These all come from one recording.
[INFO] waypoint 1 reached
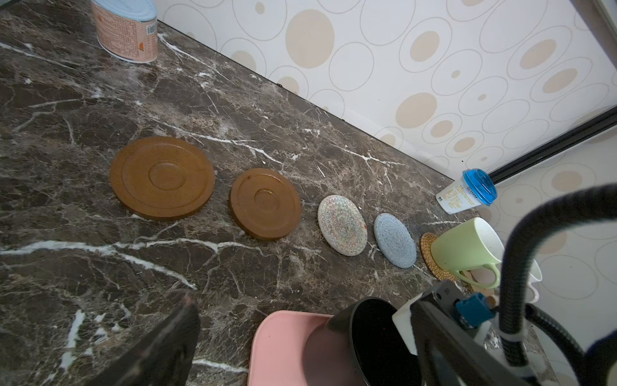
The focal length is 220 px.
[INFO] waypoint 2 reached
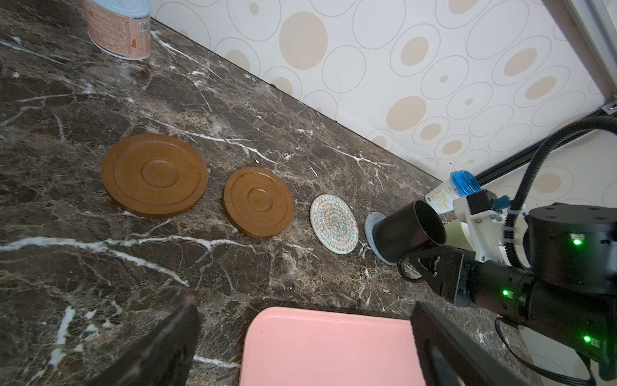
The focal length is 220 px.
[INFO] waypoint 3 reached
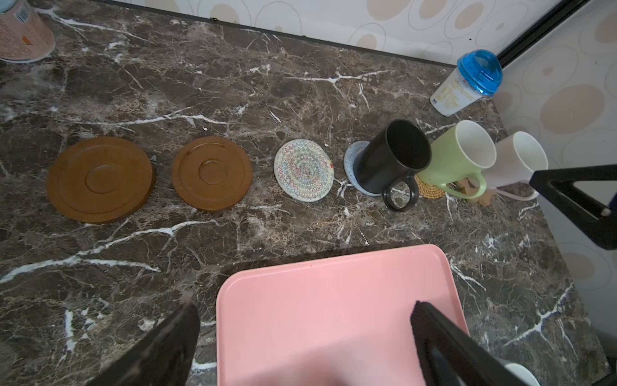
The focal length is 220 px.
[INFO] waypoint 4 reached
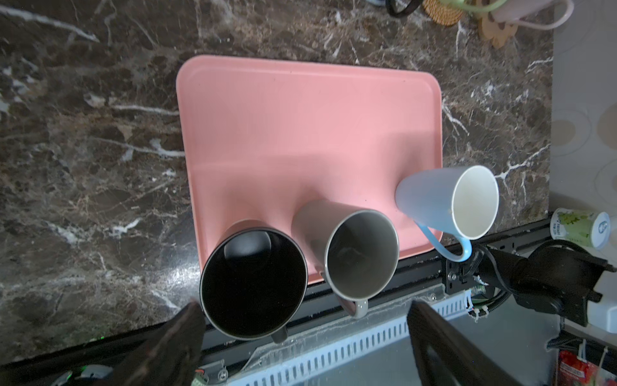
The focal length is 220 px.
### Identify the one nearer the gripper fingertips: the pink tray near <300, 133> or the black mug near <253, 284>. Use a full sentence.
Between the pink tray near <300, 133> and the black mug near <253, 284>, the end effector is closest to the black mug.

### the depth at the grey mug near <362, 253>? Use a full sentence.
The camera is separated from the grey mug near <362, 253> by 25.4 centimeters.

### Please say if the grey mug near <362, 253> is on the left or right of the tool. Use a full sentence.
Aligning the TCP with the grey mug near <362, 253> requires a shift to the right.

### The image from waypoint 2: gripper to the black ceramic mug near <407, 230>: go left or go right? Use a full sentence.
Relative to the gripper, the black ceramic mug near <407, 230> is on the right.

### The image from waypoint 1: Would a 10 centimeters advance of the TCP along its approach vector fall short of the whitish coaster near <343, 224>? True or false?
True

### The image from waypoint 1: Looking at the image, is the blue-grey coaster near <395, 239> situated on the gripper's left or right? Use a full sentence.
Compared with the jaws, the blue-grey coaster near <395, 239> is off to the right.

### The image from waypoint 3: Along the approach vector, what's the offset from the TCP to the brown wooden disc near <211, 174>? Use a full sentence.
The forward distance from the fingertips along the approach axis to the brown wooden disc near <211, 174> is 23.3 centimeters.

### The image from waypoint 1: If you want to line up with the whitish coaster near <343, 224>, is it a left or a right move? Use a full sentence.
Relative to the end effector, the whitish coaster near <343, 224> falls on the right.

